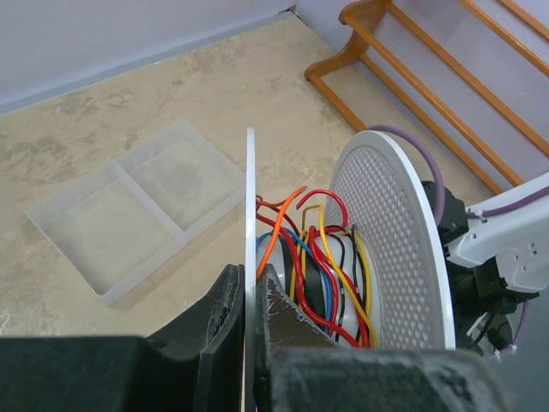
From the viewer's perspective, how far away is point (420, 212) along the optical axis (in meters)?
0.133

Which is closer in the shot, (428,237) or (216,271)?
(428,237)

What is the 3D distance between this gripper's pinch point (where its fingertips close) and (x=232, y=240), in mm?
475

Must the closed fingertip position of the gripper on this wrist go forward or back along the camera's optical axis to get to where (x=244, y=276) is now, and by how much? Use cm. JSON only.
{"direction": "back", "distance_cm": 2.6}

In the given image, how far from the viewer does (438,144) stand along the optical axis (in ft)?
2.742

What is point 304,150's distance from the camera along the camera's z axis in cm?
74.8

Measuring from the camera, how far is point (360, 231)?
18.4cm

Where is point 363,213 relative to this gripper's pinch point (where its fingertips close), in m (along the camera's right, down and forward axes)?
(0.052, -0.023, 0.034)

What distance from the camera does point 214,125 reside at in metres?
0.727

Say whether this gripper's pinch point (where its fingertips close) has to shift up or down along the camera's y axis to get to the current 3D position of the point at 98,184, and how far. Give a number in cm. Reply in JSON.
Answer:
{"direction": "up", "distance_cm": 6.2}

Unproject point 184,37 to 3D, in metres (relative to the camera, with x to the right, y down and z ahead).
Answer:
(-0.203, -0.377, 0.824)

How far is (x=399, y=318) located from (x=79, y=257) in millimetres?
531

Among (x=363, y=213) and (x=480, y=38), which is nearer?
(x=363, y=213)

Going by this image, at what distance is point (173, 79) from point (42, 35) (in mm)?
236

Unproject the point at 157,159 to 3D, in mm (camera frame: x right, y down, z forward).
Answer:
(-210, -84, 659)

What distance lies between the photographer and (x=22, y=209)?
565 millimetres

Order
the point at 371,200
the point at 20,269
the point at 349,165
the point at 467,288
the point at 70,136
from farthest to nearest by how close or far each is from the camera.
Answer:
the point at 70,136 → the point at 467,288 → the point at 20,269 → the point at 349,165 → the point at 371,200

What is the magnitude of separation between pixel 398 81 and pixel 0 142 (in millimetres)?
816

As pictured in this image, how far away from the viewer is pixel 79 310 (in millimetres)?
514

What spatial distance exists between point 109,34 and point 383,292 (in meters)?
0.748

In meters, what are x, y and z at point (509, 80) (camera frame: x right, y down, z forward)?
(0.446, -0.238, 0.697)

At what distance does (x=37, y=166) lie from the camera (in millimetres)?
604

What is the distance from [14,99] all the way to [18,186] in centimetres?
18.9

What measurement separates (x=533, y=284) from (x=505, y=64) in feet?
1.418

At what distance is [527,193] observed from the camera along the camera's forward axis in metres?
0.380

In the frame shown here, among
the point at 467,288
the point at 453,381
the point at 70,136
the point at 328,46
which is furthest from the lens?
the point at 328,46

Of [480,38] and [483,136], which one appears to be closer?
[480,38]
